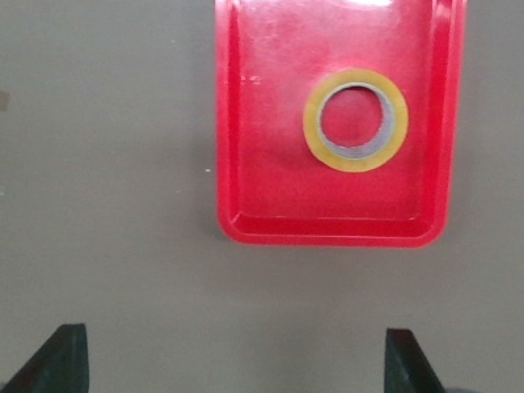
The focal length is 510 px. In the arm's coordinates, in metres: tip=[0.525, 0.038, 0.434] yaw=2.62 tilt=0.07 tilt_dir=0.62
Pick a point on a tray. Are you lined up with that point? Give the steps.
Tray: at (273, 101)
Going straight down, the gripper lands at: (272, 139)
Error right in the image ≈ 0.002 m
Error up in the image ≈ 0.045 m
Image right, in the arm's axes = (cos(yaw), sin(yaw)) = (cos(2.62), sin(2.62)) = (-0.867, 0.498)
Image up, in the arm's axes = (-sin(yaw), cos(yaw)) = (-0.498, -0.867)
Move = error right · image right + error up · image up = 0.002 · (-0.867, 0.498) + 0.045 · (-0.498, -0.867) = (-0.024, -0.038) m
Goal = tip + move = (0.525, 0.038) + (-0.024, -0.038) = (0.501, 0.000) m
Distance to move = √((-0.024)² + (-0.038)²) = 0.045 m
Lined up (within 0.02 m)? 0.045 ≥ 0.02, so no
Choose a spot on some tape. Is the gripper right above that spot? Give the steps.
Tape: at (355, 119)
Going straight down, the gripper lands at: (272, 139)
Error right in the image ≈ 0.098 m
Error up in the image ≈ 0.023 m
Image right, in the arm's axes = (cos(yaw), sin(yaw)) = (cos(2.62), sin(2.62)) = (-0.867, 0.498)
Image up, in the arm's axes = (-sin(yaw), cos(yaw)) = (-0.498, -0.867)
Move = error right · image right + error up · image up = 0.098 · (-0.867, 0.498) + 0.023 · (-0.498, -0.867) = (-0.096, 0.029) m
Goal = tip + move = (0.525, 0.038) + (-0.096, 0.029) = (0.429, 0.067) m
Distance to move = √((-0.096)² + 0.029²) = 0.100 m
Lined up (within 0.02 m)? 0.100 ≥ 0.02, so no
